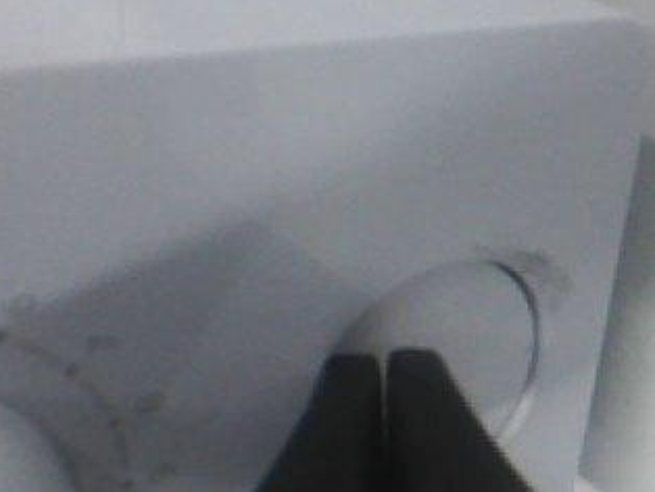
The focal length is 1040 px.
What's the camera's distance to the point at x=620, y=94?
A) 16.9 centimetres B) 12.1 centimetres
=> B
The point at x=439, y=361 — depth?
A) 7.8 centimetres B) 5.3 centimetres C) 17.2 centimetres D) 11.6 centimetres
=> D
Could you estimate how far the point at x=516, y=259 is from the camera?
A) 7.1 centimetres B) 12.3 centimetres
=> B
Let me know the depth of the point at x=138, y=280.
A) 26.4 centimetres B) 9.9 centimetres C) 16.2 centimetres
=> B
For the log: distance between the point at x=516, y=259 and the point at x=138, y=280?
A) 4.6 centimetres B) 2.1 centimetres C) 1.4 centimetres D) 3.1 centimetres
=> A
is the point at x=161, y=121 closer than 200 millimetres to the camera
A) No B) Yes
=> B
